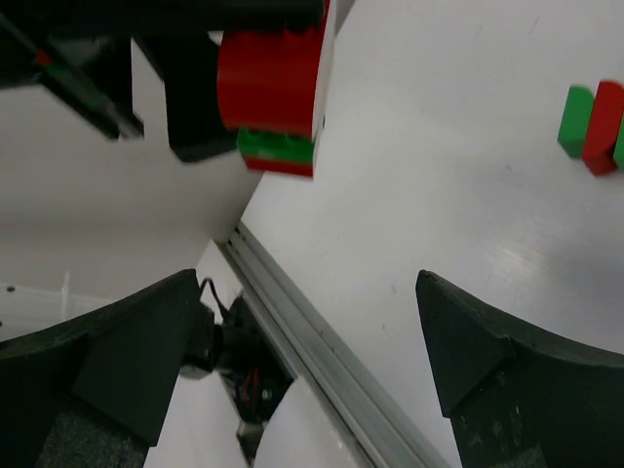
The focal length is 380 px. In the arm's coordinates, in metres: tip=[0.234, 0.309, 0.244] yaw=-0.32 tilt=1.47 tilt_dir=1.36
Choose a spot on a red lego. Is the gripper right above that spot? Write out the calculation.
Red lego: at (607, 111)
Going straight down, the gripper lands at: (543, 366)
Gap right in the image ≈ 0.103 m
Gap up in the image ≈ 0.152 m
Image right, in the arm's axes = (cos(yaw), sin(yaw)) = (cos(-0.32), sin(-0.32)) = (0.949, -0.315)
Image up, in the arm's axes = (-sin(yaw), cos(yaw)) = (0.315, 0.949)
Move = gap right × image right + gap up × image up = 0.103 × (0.949, -0.315) + 0.152 × (0.315, 0.949) = (0.146, 0.112) m
Goal = tip + move = (0.234, 0.309) + (0.146, 0.112) = (0.380, 0.421) m
Distance to move = √(0.146² + 0.112²) = 0.184 m
Lined up (within 0.02 m)? 0.184 ≥ 0.02, so no
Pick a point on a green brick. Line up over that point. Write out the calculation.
Green brick: at (577, 112)
Going straight down, the gripper lands at: (543, 366)
Gap right in the image ≈ 0.088 m
Gap up in the image ≈ 0.164 m
Image right, in the arm's axes = (cos(yaw), sin(yaw)) = (cos(-0.32), sin(-0.32)) = (0.949, -0.315)
Image up, in the arm's axes = (-sin(yaw), cos(yaw)) = (0.315, 0.949)
Move = gap right × image right + gap up × image up = 0.088 × (0.949, -0.315) + 0.164 × (0.315, 0.949) = (0.135, 0.128) m
Goal = tip + move = (0.234, 0.309) + (0.135, 0.128) = (0.369, 0.437) m
Distance to move = √(0.135² + 0.128²) = 0.186 m
Lined up before the move (within 0.02 m)? 0.186 ≥ 0.02, so no
